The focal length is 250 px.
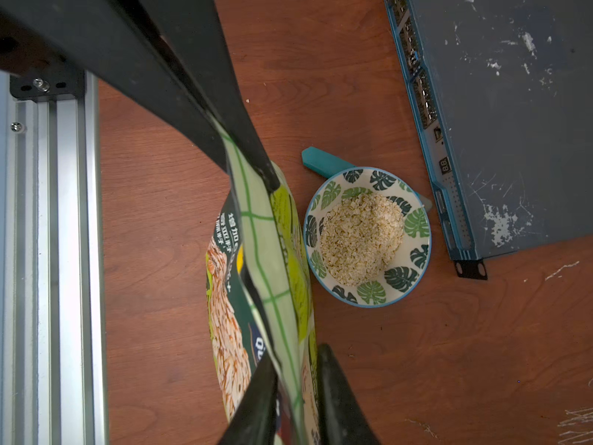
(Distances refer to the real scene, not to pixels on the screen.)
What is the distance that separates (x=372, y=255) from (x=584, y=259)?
280mm

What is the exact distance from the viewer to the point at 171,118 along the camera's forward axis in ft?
0.243

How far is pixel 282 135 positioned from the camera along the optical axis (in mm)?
300

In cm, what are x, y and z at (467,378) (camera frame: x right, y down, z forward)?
(19.2, 16.2, 27.7)

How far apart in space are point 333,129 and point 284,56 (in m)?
0.108

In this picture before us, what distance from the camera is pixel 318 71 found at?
1.035 ft

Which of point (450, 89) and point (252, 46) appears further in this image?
point (252, 46)

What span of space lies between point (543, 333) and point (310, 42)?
0.438m

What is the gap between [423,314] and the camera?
0.283m

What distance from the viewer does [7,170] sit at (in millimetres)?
275

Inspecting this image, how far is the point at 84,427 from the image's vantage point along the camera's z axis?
249mm

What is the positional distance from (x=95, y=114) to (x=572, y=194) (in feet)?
1.775

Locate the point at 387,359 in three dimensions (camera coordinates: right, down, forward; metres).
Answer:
(0.100, 0.140, 0.274)

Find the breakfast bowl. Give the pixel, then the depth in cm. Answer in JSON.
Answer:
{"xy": [415, 223], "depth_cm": 25.4}

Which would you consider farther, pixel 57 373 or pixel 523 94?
pixel 523 94

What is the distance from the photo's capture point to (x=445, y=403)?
27.2 cm

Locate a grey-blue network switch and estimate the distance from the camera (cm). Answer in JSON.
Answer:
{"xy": [554, 115], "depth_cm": 28.0}

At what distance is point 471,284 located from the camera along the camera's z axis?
292 millimetres

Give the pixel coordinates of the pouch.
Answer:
(264, 269)
